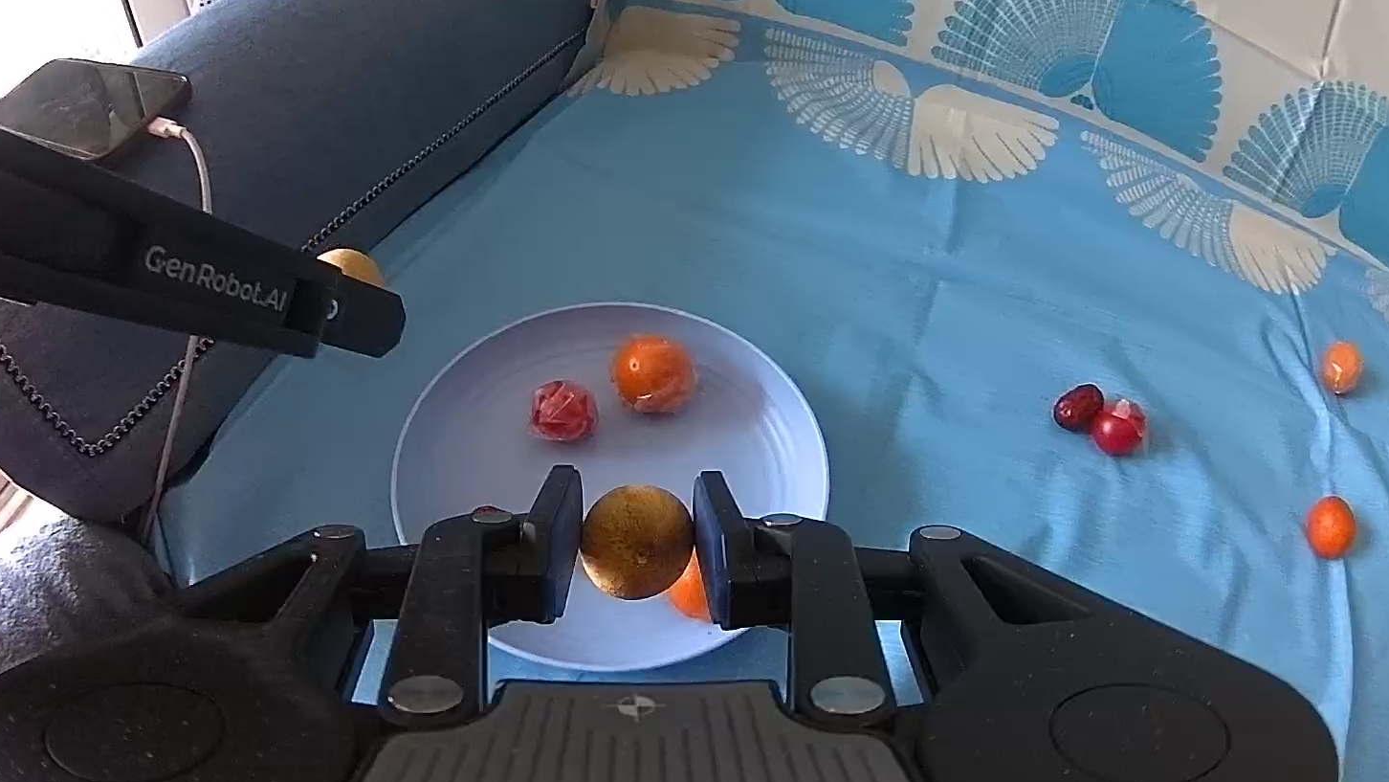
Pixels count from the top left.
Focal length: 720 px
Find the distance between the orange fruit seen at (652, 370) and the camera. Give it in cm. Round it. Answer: ~35 centimeters
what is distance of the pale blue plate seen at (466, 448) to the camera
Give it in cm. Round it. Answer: ~34 centimeters
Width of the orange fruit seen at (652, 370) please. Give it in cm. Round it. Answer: ~4 centimeters
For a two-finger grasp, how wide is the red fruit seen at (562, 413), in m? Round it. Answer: ~0.03 meters
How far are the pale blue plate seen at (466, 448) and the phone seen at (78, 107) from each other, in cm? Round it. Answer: ~30 centimeters
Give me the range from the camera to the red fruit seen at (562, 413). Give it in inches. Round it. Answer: ~13 inches
